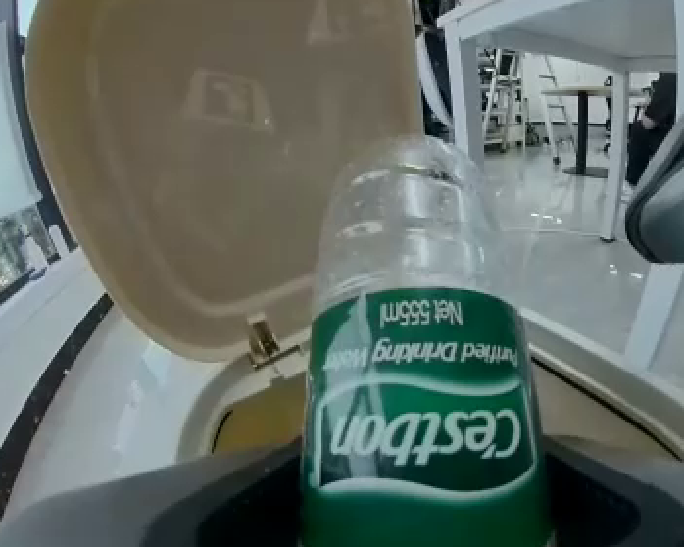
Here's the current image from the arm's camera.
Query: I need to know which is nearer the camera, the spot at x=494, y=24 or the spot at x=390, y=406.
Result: the spot at x=390, y=406
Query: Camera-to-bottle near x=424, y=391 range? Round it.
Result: 8 centimetres
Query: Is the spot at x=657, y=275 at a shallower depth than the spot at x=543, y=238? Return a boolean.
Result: true
